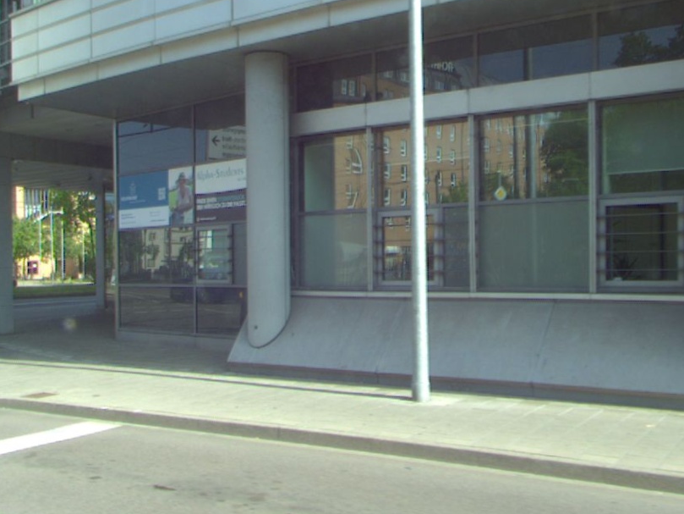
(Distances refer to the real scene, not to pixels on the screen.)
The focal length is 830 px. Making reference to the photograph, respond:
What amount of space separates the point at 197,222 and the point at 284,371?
458 cm

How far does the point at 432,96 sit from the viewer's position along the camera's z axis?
1067 cm

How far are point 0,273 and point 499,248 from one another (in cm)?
1257

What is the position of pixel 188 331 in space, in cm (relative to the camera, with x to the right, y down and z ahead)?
(-280, 130, 1492)

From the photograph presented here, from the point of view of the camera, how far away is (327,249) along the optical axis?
40.7 feet

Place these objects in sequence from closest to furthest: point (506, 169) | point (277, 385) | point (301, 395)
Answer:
point (301, 395) → point (277, 385) → point (506, 169)

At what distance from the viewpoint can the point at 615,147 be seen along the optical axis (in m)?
9.88

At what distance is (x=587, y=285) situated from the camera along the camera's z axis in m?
9.77

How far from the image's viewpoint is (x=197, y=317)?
14759mm

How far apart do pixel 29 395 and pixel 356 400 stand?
4.11 meters

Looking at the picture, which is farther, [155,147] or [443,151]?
[155,147]

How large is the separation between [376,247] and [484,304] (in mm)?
1805

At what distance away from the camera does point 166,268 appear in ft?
50.3

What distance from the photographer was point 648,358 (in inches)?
343

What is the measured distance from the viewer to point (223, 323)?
1437 cm

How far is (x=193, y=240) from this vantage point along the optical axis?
14811 millimetres

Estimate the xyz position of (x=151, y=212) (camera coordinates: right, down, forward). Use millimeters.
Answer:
(-3630, -817, 15705)

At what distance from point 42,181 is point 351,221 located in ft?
49.4

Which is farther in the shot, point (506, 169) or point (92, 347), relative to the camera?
point (92, 347)

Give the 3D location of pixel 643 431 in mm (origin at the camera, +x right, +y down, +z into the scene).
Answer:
(2663, 1485, 7374)

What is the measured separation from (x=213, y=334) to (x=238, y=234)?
5.79 feet

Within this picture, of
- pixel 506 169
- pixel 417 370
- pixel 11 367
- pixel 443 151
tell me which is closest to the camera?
pixel 417 370

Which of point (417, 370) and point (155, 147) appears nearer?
point (417, 370)
